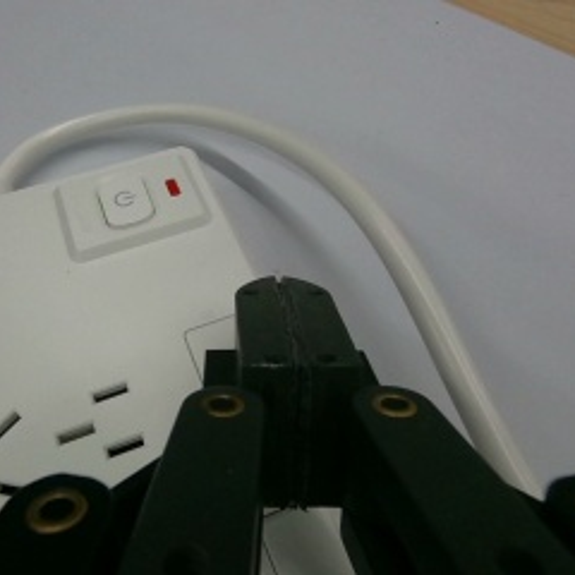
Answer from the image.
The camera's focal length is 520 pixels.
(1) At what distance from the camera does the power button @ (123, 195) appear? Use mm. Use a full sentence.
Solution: From where the picture was taken, the power button @ (123, 195) is about 143 millimeters away.
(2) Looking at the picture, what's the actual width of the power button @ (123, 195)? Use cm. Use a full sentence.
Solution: The width of the power button @ (123, 195) is 1.2 centimeters.
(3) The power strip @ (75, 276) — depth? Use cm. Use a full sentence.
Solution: The power strip @ (75, 276) appears at a camera distance of 13.1 centimeters.
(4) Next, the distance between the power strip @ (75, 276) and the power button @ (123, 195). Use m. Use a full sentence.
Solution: In the real scene, the power strip @ (75, 276) and the power button @ (123, 195) are separated by 0.027 meters, point to point.
